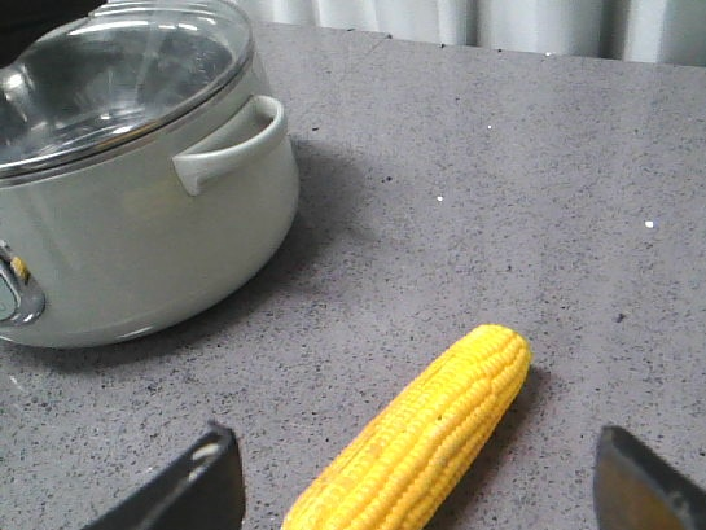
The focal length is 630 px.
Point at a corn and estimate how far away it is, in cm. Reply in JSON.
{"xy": [350, 528], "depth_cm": 25.3}
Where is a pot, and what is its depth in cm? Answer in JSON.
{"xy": [150, 180], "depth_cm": 33.3}
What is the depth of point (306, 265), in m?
0.444
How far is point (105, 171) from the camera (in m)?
0.319
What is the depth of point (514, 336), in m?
0.329
